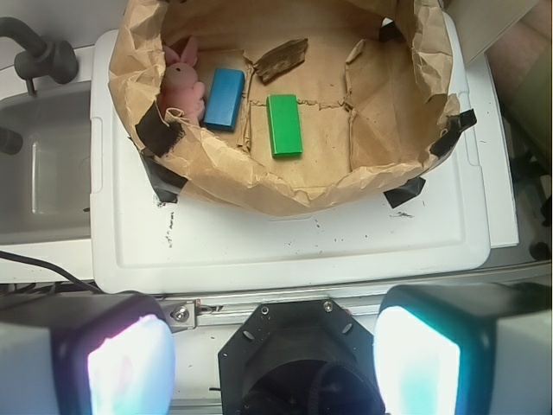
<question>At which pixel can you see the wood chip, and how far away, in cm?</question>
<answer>column 281, row 60, 29.3 centimetres</answer>
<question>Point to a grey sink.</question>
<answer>column 42, row 172</answer>
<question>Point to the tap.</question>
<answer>column 39, row 56</answer>
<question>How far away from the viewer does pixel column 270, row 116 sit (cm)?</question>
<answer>28.6 centimetres, roughly.</answer>
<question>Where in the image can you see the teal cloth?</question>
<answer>I can't spot any teal cloth.</answer>
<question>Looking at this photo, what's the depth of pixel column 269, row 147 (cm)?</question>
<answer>I'd say 29.4 centimetres.</answer>
